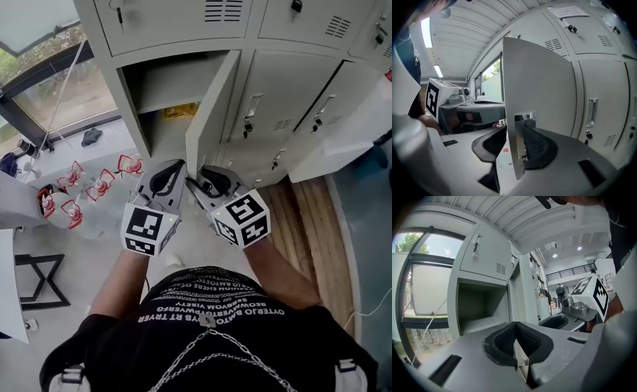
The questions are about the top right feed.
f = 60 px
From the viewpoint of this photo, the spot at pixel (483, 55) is one hundred fifty-three centimetres away.
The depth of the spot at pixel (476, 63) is one hundred ninety-one centimetres.
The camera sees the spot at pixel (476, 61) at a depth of one hundred eighty-two centimetres.
